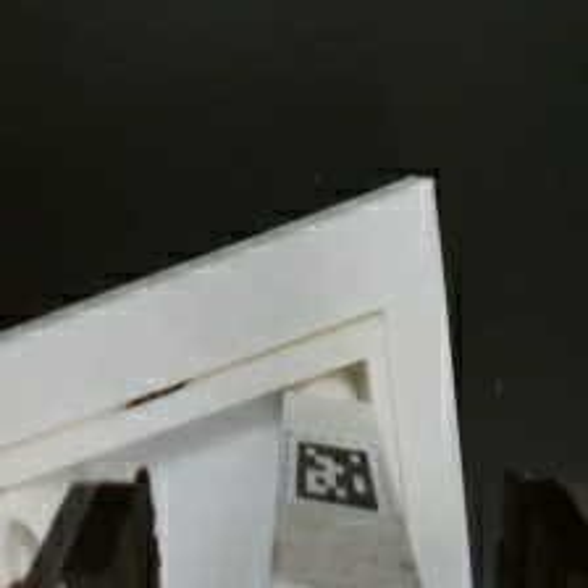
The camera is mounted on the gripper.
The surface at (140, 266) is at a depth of 168 millimetres.
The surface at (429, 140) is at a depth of 163 millimetres.
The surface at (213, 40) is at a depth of 161 millimetres.
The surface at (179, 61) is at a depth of 161 millimetres.
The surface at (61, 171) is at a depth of 165 millimetres.
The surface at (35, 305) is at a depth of 170 millimetres.
